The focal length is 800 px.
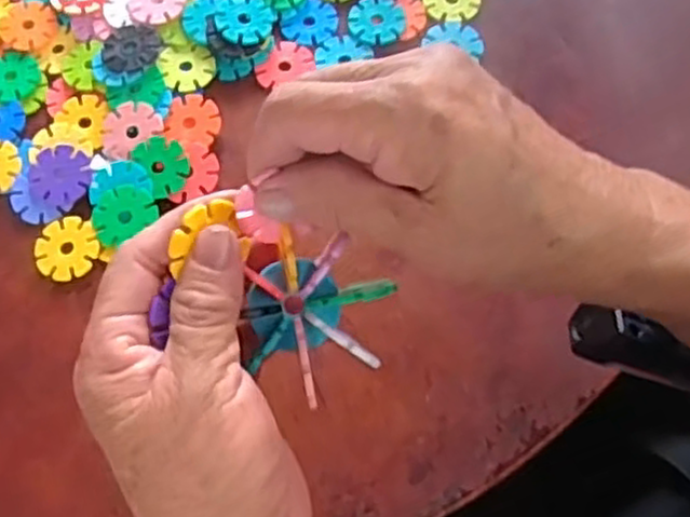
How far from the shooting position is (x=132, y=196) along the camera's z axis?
38.2cm

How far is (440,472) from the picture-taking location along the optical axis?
0.348 metres

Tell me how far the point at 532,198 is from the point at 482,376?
15.3 centimetres

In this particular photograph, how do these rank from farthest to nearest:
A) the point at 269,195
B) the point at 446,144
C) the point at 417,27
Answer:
1. the point at 417,27
2. the point at 269,195
3. the point at 446,144

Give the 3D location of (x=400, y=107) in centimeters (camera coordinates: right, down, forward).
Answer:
(1.5, -4.2, 22.1)

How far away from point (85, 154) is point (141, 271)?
0.162 metres

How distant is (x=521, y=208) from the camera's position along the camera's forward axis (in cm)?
22.6

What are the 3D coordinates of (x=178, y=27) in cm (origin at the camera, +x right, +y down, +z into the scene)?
(-9.0, -12.4, 41.6)

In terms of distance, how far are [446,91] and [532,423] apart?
7.11 inches

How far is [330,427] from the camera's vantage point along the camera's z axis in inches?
13.87

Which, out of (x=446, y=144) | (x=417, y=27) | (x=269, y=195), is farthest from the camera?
(x=417, y=27)

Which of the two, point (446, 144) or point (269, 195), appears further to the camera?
point (269, 195)

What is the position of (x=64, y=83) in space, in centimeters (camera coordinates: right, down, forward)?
(-15.0, -9.4, 40.9)

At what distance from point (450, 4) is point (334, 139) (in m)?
0.236

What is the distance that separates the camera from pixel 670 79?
1.372 ft

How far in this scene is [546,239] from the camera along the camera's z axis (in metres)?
0.231

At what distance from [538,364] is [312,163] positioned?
0.551 feet

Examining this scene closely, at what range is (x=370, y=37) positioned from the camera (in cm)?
42.6

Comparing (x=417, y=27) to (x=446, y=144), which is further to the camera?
(x=417, y=27)

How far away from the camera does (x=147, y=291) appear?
0.254 metres

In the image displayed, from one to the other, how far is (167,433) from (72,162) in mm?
206

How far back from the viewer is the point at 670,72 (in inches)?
16.61
